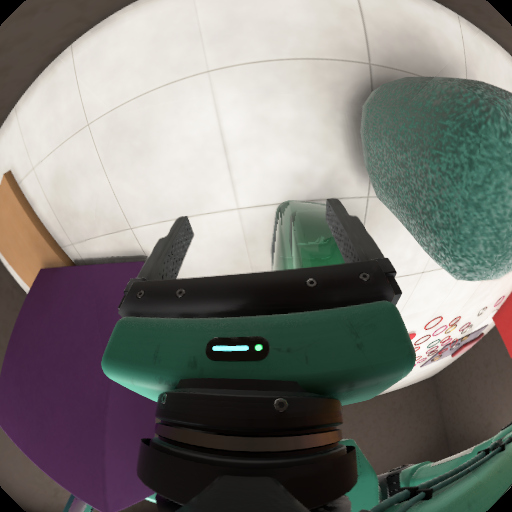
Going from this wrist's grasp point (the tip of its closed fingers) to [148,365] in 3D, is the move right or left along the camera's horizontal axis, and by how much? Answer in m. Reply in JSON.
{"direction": "left", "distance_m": 0.035}

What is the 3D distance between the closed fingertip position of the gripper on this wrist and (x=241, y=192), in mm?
254

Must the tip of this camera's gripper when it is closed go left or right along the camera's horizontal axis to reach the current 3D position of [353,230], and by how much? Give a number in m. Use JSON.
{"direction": "right", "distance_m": 0.057}

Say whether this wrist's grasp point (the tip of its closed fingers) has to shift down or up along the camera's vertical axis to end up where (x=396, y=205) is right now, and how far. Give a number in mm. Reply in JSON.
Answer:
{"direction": "up", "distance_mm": 35}

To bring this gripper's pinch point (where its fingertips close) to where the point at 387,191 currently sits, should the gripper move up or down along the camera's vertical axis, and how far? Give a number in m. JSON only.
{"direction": "up", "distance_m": 0.057}

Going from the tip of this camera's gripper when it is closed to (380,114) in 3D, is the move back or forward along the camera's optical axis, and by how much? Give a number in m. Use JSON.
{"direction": "forward", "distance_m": 0.021}

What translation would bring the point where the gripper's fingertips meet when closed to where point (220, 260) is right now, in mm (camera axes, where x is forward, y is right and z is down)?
(353, -89, 43)

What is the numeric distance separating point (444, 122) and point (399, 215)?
153mm

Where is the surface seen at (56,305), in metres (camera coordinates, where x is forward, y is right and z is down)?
(0.385, -0.571, 0.142)

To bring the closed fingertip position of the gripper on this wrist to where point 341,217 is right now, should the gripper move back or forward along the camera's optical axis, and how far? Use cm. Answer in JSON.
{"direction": "back", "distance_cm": 3.6}

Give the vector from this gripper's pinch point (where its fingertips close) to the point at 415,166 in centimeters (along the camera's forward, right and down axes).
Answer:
(-1.2, 15.8, -5.7)

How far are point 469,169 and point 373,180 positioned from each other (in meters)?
0.190

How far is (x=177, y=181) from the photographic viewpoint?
0.378m

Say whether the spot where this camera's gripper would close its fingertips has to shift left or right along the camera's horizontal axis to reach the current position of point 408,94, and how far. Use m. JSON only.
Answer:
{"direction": "right", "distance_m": 0.166}

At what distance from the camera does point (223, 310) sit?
6.9 cm

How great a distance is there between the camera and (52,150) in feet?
0.943

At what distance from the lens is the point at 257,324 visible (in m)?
0.062

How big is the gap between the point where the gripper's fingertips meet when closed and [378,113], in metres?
0.216

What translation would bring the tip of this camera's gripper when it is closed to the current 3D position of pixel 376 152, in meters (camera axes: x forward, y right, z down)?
(0.061, 0.162, -0.108)

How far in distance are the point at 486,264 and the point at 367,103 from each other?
26.0cm
